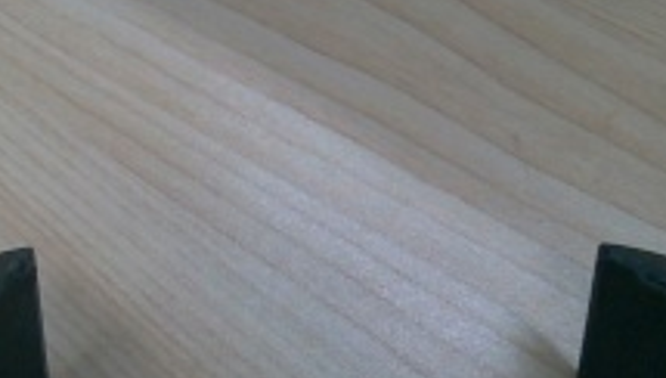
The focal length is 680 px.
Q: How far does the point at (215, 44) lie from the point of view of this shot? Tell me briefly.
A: The distance between the lens and the point at (215, 44) is 13.4 centimetres.
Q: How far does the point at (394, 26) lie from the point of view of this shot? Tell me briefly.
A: The distance between the lens and the point at (394, 26) is 14.1 centimetres.
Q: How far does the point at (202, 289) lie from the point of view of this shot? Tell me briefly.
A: The distance between the lens and the point at (202, 289) is 10.5 centimetres.
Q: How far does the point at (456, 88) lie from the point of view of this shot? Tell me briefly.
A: The distance between the lens and the point at (456, 88) is 13.3 centimetres.
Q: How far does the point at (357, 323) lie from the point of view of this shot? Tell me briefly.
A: The distance between the lens and the point at (357, 323) is 10.5 centimetres.
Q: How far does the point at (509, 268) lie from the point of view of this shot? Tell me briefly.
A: The distance between the lens and the point at (509, 268) is 11.3 centimetres.
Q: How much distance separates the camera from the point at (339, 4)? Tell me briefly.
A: From the viewpoint of this photo, the point at (339, 4) is 14.3 centimetres away.
